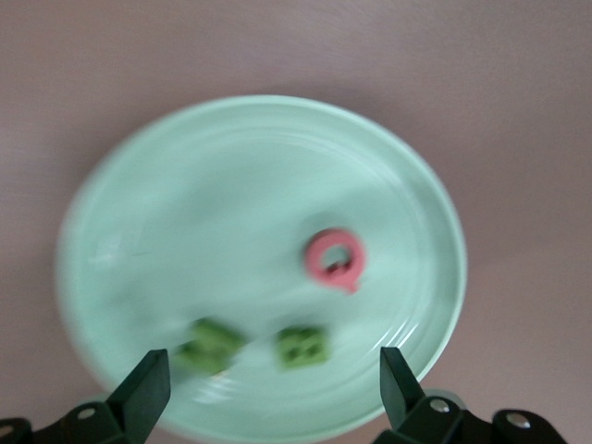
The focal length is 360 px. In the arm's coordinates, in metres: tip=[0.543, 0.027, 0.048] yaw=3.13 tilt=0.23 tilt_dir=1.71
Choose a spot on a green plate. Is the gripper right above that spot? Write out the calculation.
Green plate: pixel (190, 227)
Where the gripper would land: (275, 302)
Gap right in the image ≈ -0.044 m
Gap up in the image ≈ 0.047 m
Image right, in the arm's axes = (cos(yaw), sin(yaw)) = (cos(3.13), sin(3.13)) = (-1.000, 0.012)
Image up, in the arm's axes = (-sin(yaw), cos(yaw)) = (-0.012, -1.000)
Move = gap right · image right + gap up · image up = -0.044 · (-1.000, 0.012) + 0.047 · (-0.012, -1.000) = (0.043, -0.048) m
Goal = tip + move = (0.543, 0.027) + (0.043, -0.048) = (0.586, -0.021) m
Distance to move = √(0.043² + (-0.048)²) = 0.064 m
Lined up (within 0.02 m)? 0.064 ≥ 0.02, so no
